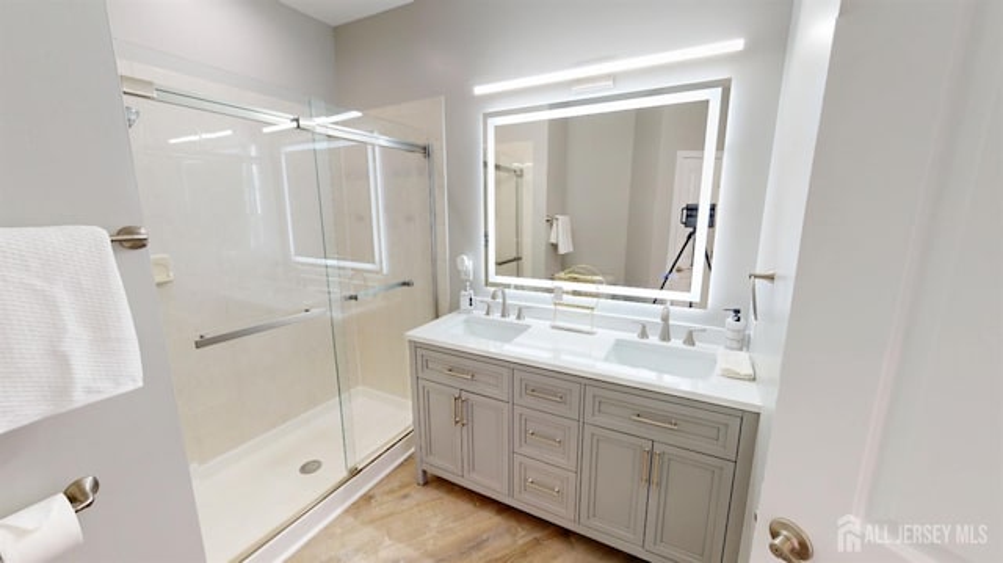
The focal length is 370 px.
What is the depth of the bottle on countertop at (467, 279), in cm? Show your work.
Endpoints: (463, 254), (468, 311)
Real size ≈ 34.6 cm
Apparent size = √((468 - 463)² + (311 - 254)²) = 57 px
Distance from the camera = focal length · real size / apparent size = 370 · 34.6 / 57 = 224.6 cm
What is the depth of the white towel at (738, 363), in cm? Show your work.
Endpoints: (717, 366), (754, 366)
Real size ≈ 14.0 cm
Apparent size = 754 - 717 = 37 px
Distance from the camera = focal length · real size / apparent size = 370 · 14.0 / 37 = 140.0 cm
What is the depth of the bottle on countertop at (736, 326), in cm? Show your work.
Endpoints: (735, 308), (735, 350)
Real size ≈ 18.0 cm
Apparent size = 350 - 308 = 42 px
Distance from the camera = focal length · real size / apparent size = 370 · 18.0 / 42 = 158.6 cm
